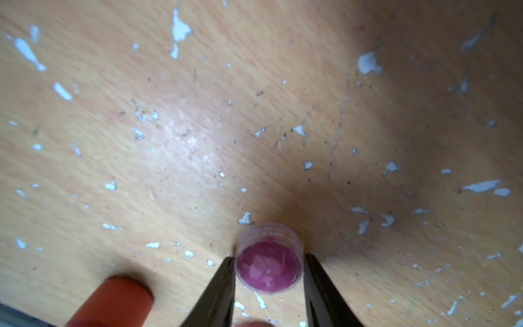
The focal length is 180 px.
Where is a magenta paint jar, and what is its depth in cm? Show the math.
Location: (269, 249)
Edge pixels: (236, 258), (303, 258)
Apparent size = 303 − 236 = 67 px
Physical size ≈ 3.1 cm
Depth = focal length × physical size / apparent size = 180 × 3.1 / 67 = 8.3 cm
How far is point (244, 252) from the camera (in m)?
0.084
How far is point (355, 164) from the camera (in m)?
0.079
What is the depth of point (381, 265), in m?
0.097
